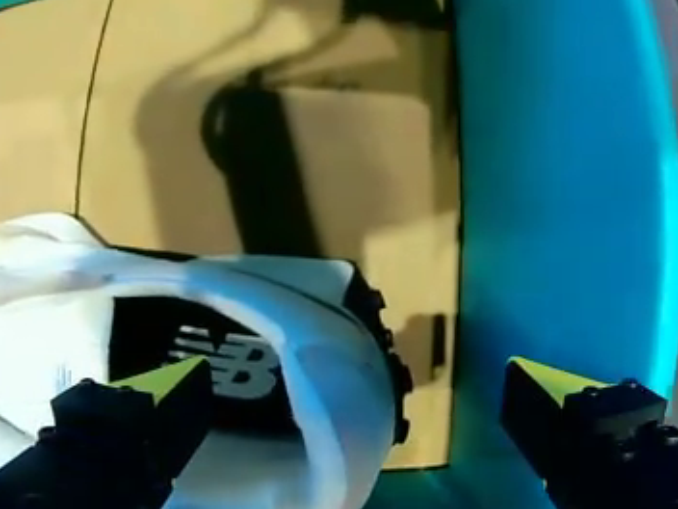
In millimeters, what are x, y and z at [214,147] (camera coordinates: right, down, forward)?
(-65, -54, 199)

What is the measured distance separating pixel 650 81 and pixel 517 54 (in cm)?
7.8

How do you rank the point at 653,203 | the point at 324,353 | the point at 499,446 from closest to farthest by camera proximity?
the point at 653,203 → the point at 324,353 → the point at 499,446

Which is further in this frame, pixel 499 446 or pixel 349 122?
pixel 349 122

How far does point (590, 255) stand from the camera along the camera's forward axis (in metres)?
0.10

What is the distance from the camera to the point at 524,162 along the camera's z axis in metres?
0.14

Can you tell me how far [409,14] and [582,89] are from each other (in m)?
0.14

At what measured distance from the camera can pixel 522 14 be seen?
12.7 centimetres

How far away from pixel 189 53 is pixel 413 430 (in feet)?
0.80

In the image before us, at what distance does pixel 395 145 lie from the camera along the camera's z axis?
0.668ft

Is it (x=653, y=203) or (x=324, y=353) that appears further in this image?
(x=324, y=353)

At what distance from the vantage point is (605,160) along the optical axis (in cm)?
9.2

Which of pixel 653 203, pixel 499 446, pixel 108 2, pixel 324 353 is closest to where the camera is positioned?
pixel 653 203

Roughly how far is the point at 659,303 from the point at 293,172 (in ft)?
0.56

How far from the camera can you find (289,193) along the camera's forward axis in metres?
0.20

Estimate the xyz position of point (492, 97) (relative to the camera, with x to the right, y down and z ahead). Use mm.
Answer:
(69, -70, 165)

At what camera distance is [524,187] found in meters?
0.14

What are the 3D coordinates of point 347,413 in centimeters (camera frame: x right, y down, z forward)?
(0.2, 3.7, 9.0)

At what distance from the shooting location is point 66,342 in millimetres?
102

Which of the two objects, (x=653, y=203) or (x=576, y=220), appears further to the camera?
(x=576, y=220)

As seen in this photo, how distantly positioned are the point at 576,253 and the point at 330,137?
13.5 cm

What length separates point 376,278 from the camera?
205 millimetres
